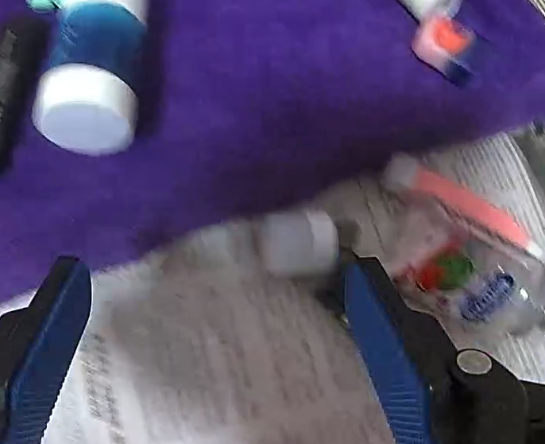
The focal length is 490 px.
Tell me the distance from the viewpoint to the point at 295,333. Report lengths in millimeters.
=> 173
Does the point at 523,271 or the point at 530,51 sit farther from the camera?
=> point at 530,51
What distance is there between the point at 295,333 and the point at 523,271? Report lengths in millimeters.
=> 87
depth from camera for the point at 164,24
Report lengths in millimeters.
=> 208
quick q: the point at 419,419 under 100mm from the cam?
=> yes
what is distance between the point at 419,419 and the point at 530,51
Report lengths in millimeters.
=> 232
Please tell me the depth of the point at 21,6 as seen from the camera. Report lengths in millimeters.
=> 194
